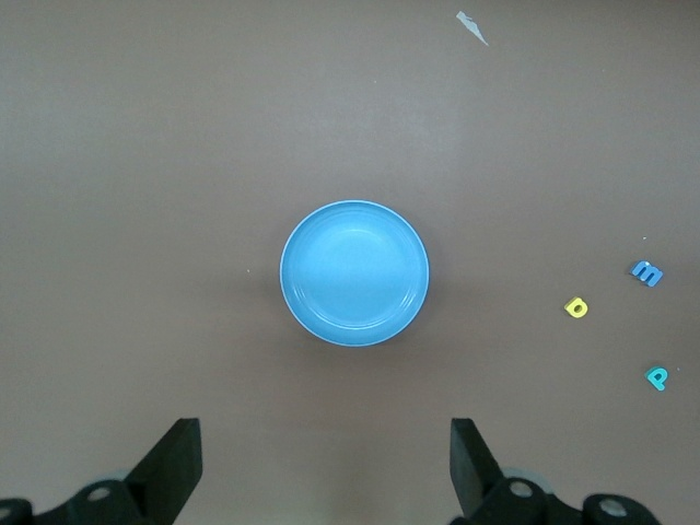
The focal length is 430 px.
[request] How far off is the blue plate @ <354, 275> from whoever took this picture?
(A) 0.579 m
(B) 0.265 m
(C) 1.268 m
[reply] A
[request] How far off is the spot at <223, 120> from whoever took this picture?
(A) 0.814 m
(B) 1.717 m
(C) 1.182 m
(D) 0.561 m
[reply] D
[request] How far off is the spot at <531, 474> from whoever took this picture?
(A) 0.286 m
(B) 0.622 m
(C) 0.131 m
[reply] B
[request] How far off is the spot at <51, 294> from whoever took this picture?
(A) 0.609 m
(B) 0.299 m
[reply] A
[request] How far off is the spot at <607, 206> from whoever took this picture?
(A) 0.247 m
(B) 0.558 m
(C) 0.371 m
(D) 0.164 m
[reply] B
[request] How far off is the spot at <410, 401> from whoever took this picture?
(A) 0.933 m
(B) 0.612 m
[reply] B
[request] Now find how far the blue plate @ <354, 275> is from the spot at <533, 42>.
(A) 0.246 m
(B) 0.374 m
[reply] B
